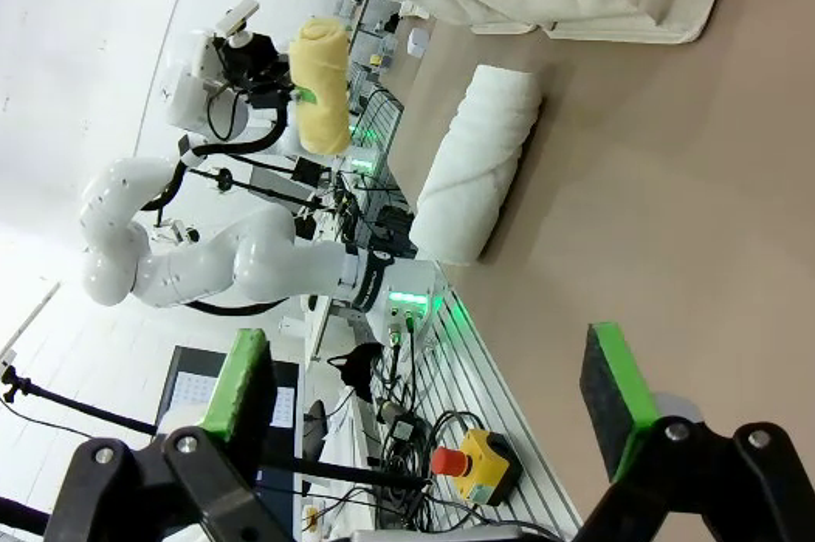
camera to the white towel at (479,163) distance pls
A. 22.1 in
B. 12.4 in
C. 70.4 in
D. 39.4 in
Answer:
A. 22.1 in
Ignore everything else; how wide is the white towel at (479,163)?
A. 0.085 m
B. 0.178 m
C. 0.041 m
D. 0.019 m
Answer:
A. 0.085 m
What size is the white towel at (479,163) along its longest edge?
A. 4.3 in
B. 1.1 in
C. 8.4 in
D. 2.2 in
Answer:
C. 8.4 in
